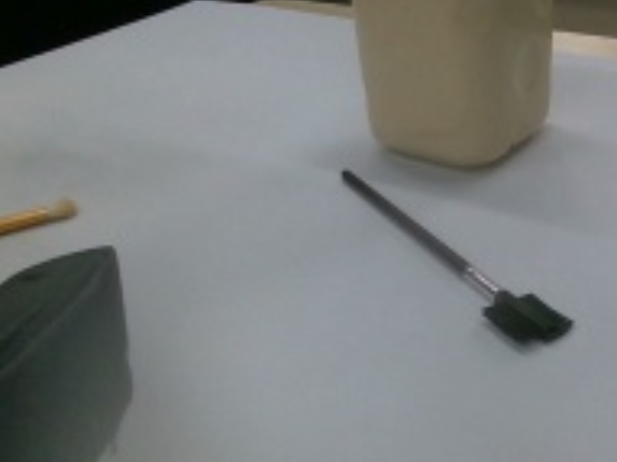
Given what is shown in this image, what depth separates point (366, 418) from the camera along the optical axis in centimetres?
22.9

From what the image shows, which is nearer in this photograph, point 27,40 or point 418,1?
point 418,1

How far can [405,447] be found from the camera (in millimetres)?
216

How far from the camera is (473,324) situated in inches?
10.13

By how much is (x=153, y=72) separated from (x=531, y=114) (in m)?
0.329

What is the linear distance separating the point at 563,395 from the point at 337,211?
0.155m

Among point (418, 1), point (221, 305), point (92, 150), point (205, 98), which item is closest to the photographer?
point (221, 305)

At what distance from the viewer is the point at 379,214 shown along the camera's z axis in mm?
336

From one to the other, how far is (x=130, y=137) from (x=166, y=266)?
0.166 m

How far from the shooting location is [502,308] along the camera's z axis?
10.19 inches

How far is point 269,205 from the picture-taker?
36.1 cm

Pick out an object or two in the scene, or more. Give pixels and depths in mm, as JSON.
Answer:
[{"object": "cream cup", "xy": [453, 40], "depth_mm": 315}]

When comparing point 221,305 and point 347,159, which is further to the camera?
point 347,159

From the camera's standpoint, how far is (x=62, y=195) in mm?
409

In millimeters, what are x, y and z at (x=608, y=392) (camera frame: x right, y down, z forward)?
(97, 52, 217)

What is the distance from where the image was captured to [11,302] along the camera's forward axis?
0.075 meters

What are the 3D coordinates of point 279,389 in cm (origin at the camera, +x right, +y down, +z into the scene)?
(-0.9, 5.5, 24.8)

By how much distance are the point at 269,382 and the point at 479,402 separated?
74 millimetres
